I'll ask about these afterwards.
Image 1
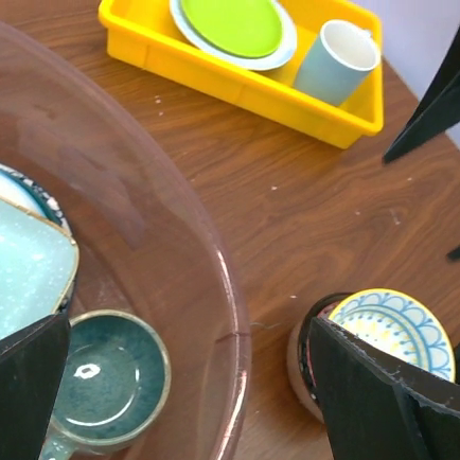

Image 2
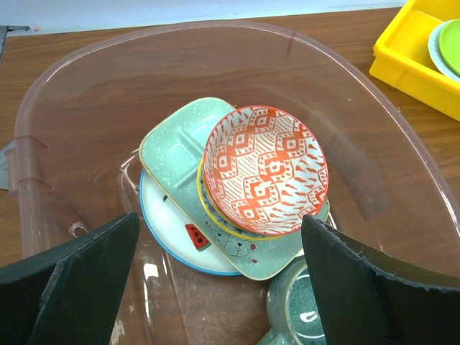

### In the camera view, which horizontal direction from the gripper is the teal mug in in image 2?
right

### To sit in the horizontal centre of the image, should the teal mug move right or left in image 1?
right

